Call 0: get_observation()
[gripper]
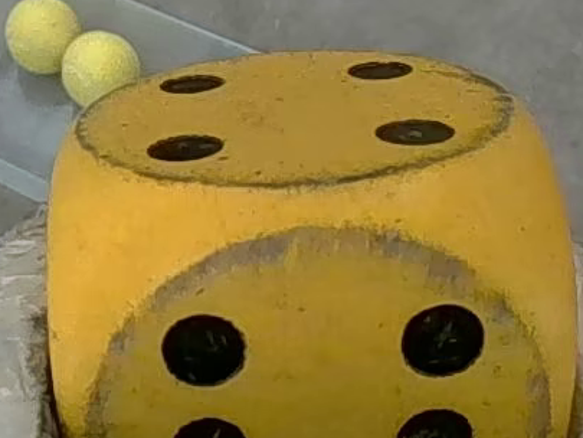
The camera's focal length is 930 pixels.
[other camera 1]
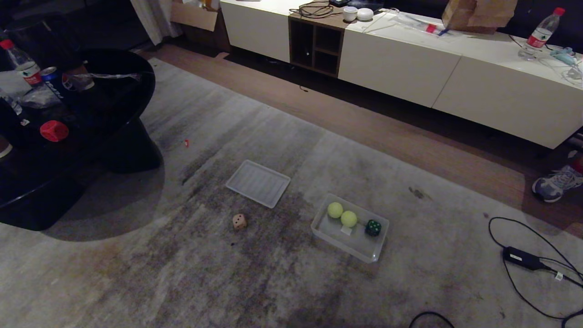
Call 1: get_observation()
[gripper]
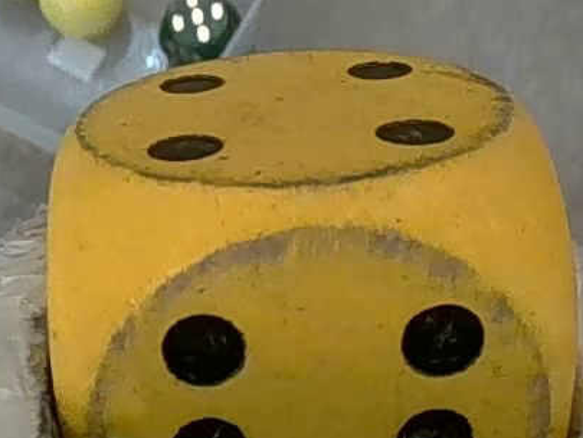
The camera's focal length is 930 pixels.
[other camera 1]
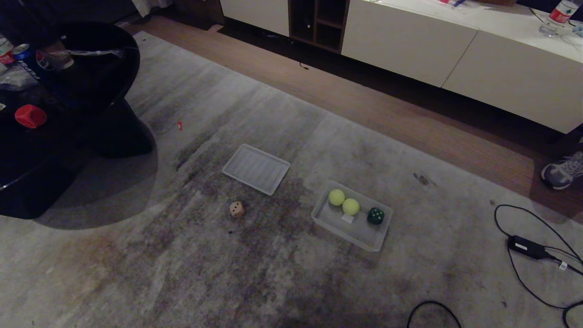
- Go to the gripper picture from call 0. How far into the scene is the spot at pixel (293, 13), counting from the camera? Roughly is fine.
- The depth is 87 centimeters.
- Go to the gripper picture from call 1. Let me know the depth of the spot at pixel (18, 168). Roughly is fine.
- I'd estimate 74 centimeters.
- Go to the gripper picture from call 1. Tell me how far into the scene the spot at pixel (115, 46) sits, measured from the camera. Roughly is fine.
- Roughly 77 centimeters from the viewpoint.
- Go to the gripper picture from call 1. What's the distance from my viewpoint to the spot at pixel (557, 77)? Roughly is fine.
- The depth is 76 centimeters.
